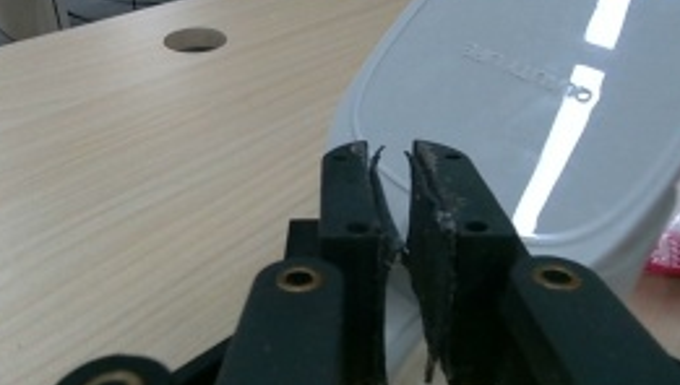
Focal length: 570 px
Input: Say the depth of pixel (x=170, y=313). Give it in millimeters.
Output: 237
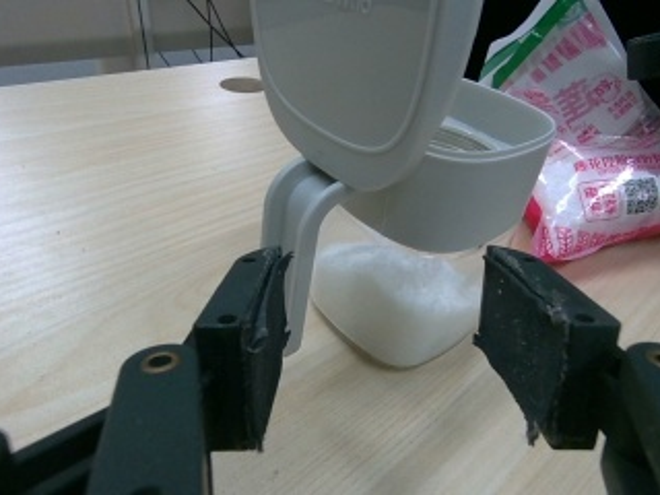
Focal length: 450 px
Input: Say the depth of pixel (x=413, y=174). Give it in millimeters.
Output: 137
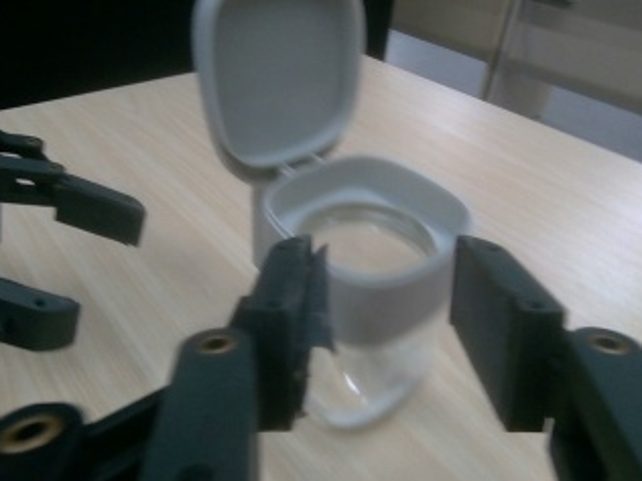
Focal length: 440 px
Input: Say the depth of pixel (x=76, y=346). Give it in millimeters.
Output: 244
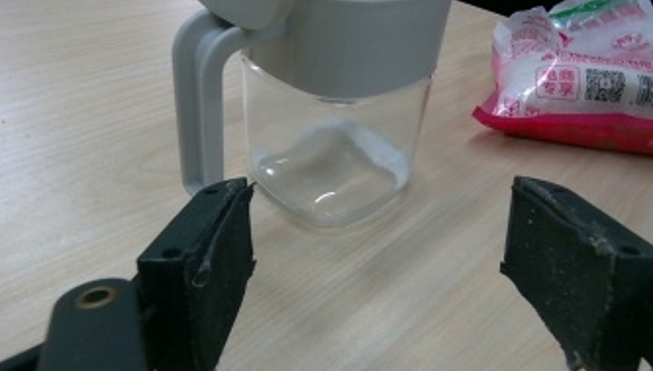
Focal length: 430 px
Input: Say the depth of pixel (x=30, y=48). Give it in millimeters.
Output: 321
